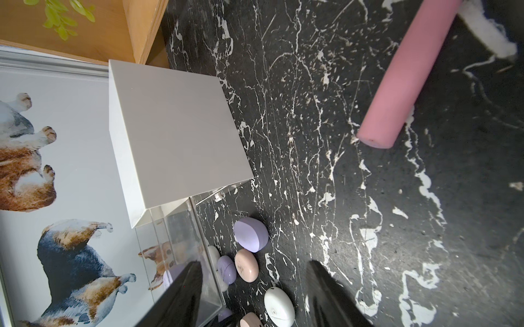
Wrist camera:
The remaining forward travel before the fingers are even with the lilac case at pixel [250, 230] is 0.135 m.
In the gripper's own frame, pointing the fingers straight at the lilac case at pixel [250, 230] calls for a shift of 0.008 m left and 0.110 m down.
